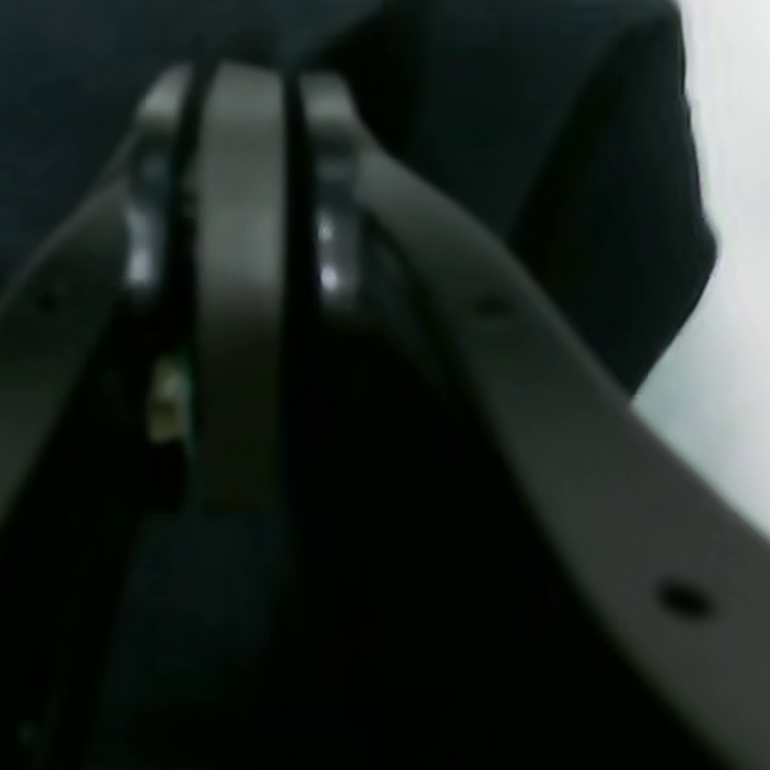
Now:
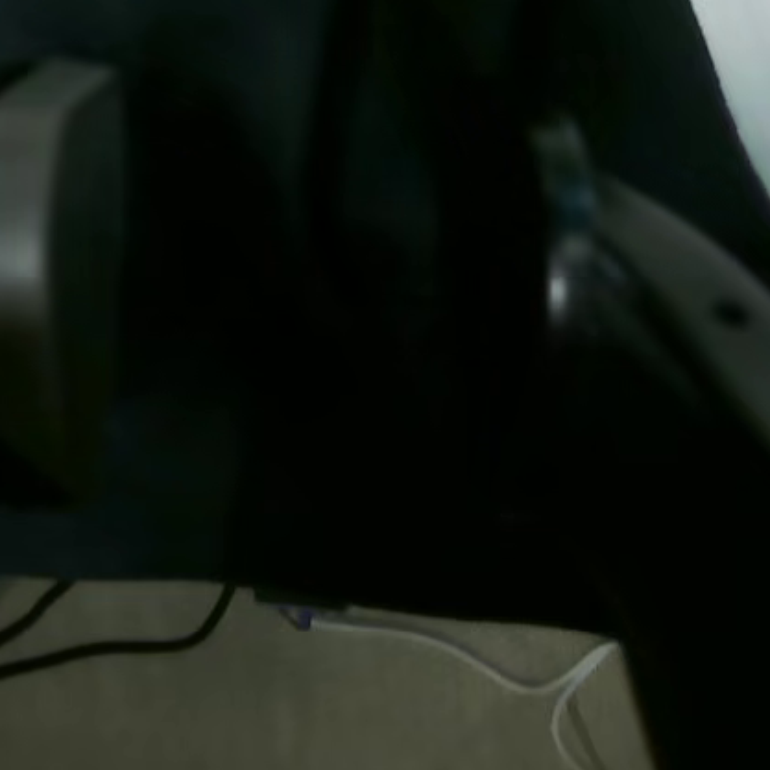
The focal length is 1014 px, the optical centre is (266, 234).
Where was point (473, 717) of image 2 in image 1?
out of view
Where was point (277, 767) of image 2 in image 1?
out of view
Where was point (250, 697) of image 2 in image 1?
out of view
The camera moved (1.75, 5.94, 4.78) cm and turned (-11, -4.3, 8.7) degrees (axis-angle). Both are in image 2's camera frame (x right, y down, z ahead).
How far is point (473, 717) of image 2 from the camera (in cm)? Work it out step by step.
Match in image 1: out of view, so can't triangulate
Depth ~ 101.5 cm
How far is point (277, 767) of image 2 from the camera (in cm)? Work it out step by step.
Match in image 1: out of view, so can't triangulate
Depth ~ 109.4 cm
